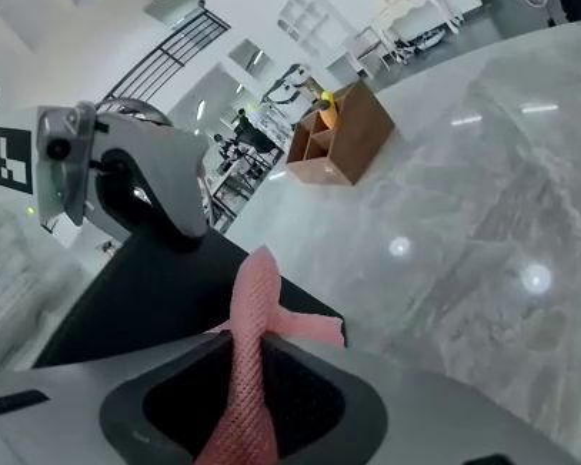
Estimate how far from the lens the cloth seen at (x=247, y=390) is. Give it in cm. 9 cm, roughly.
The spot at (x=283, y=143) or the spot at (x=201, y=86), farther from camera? It's the spot at (x=201, y=86).
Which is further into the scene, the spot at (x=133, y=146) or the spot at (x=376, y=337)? the spot at (x=376, y=337)
